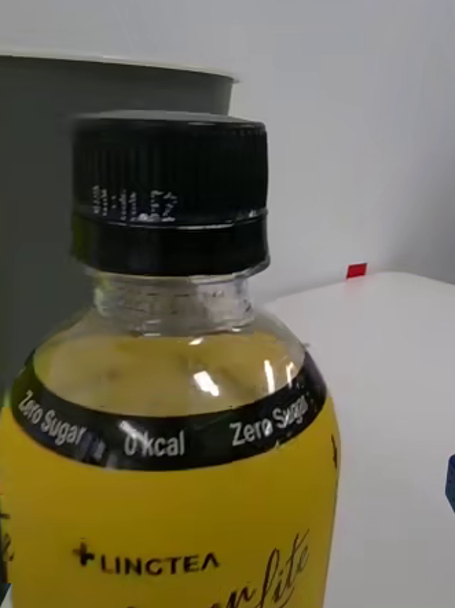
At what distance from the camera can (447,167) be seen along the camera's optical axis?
30.12 inches

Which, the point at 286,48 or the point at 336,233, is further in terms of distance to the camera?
the point at 336,233

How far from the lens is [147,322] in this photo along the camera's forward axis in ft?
0.281

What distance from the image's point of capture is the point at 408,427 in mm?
384

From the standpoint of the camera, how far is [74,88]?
0.247 m

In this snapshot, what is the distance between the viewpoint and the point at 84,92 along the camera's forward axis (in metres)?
0.250

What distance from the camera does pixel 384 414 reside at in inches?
15.70

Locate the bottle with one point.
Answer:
[172,498]

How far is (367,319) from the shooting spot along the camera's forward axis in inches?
23.40

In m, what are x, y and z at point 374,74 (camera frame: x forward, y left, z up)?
(0.634, -0.173, 0.269)

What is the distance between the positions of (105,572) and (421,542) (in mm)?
249

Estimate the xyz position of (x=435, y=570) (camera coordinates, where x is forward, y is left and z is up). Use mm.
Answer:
(258, -103, -132)

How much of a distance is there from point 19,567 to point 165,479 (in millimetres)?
33

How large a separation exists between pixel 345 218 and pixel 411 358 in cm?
25.3

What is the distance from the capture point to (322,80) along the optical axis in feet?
1.949

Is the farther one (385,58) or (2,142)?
(385,58)

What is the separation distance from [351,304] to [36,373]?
0.582 meters

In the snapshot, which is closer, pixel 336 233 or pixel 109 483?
pixel 109 483
